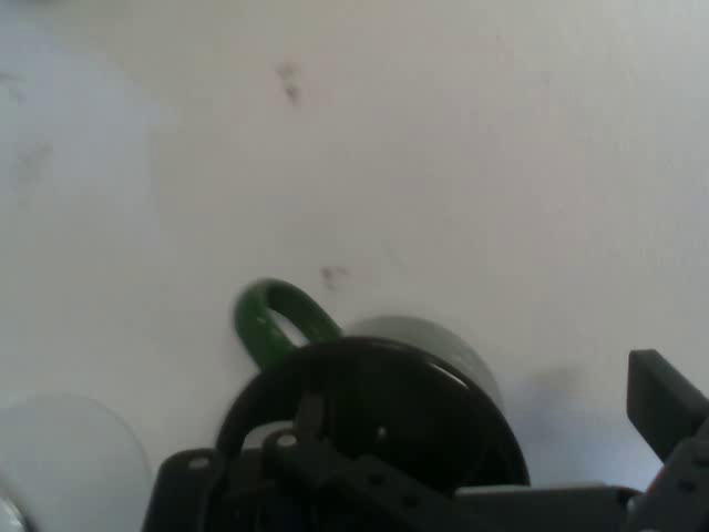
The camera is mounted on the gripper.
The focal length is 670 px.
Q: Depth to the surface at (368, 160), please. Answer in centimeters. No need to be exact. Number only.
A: 25
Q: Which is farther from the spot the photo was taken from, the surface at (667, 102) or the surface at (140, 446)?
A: surface at (140, 446)
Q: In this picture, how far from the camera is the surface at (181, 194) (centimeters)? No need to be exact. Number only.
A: 27
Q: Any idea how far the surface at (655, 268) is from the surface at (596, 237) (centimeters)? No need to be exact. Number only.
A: 2
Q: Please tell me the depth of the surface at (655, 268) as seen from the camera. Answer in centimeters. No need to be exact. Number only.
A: 24
